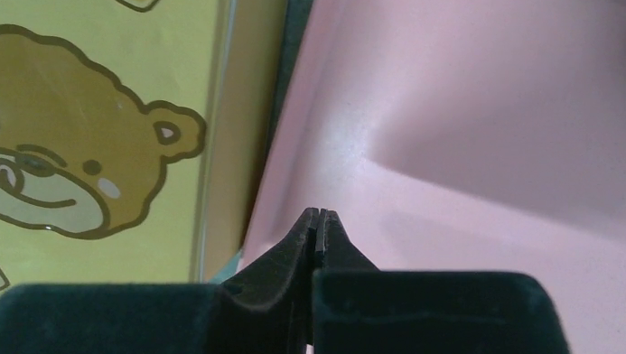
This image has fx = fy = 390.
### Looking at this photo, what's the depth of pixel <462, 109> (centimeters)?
15.0cm.

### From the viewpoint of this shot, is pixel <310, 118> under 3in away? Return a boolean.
False

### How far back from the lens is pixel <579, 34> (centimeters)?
12.3cm.

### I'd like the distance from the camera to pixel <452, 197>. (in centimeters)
16.6cm.

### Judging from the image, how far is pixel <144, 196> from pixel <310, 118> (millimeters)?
77mm.

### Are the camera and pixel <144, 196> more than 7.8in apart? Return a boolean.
False

